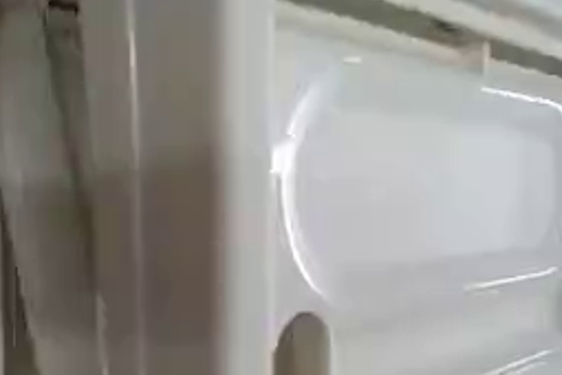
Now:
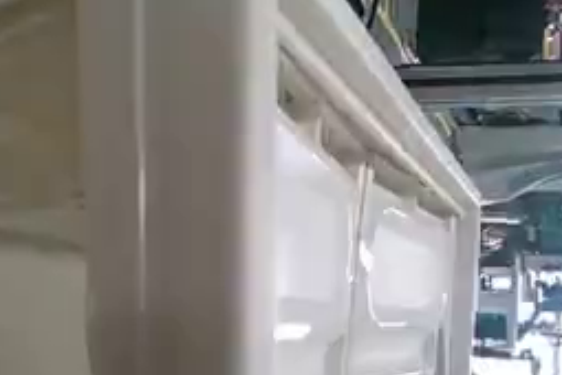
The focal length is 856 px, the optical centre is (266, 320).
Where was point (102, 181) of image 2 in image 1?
moved
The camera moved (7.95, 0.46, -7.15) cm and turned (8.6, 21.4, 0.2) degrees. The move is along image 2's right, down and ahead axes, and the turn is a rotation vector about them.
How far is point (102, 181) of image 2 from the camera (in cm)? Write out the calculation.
Same point in image 1: it moved, so can't triangulate
Estimated depth ~ 11.9 cm
